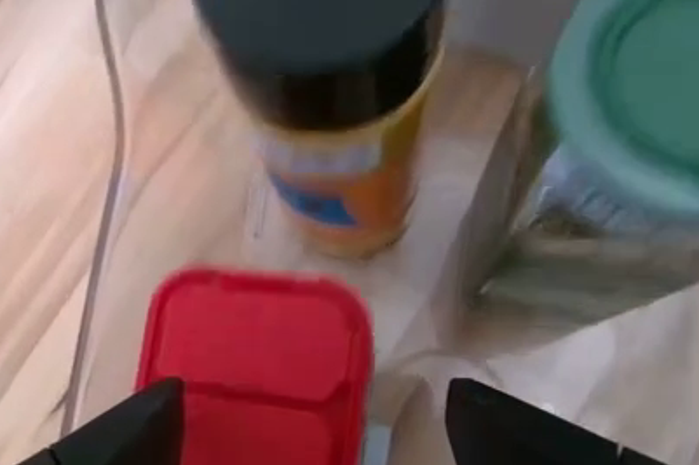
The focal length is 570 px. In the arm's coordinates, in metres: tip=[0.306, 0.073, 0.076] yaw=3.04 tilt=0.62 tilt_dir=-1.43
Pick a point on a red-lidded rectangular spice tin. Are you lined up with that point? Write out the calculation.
Red-lidded rectangular spice tin: at (250, 425)
Where the gripper would land if lowered vertically: (319, 408)
Offset right in the picture ~ -0.014 m
Offset up in the picture ~ -0.003 m
Picture right, in the arm's axes = (cos(yaw), sin(yaw)) = (cos(3.04), sin(3.04)) = (-0.995, 0.101)
Picture up, in the arm's axes = (-sin(yaw), cos(yaw)) = (-0.101, -0.995)
Move = offset right * picture right + offset up * picture up = -0.014 * (-0.995, 0.101) + (-0.003) * (-0.101, -0.995) = (0.014, 0.002) m
New position = tip + move = (0.306, 0.073) + (0.014, 0.002) = (0.320, 0.075) m
Distance to move = sqrt(0.014**2 + 0.002**2) = 0.014 m
Lined up (within 0.02 m)? 0.014 < 0.02, so yes
